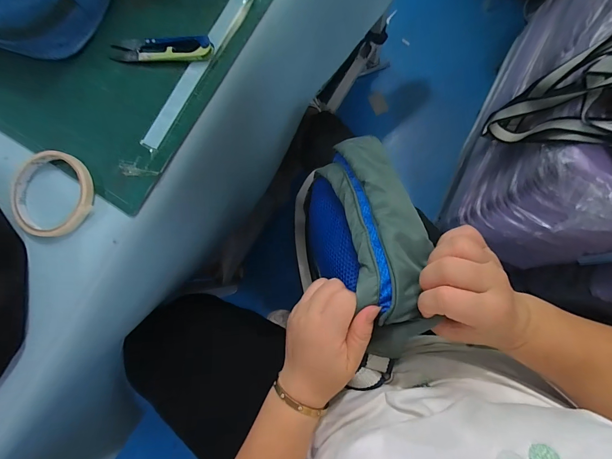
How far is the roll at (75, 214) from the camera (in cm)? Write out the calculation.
Opposite edges: (52, 150), (52, 237)
Real size ≈ 9.0 cm
Size in the image = 237 - 150 = 87 px
Focal length ≈ 300 px
Distance = focal length × real size / size in the image = 300 × 9.0 / 87 = 31.0 cm
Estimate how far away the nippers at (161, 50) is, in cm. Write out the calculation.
Opposite edges: (111, 52), (214, 48)
Real size ≈ 10.8 cm
Size in the image = √((214 - 111)² + (52 - 48)²) = 103 px
Distance = focal length × real size / size in the image = 300 × 10.8 / 103 = 31.5 cm
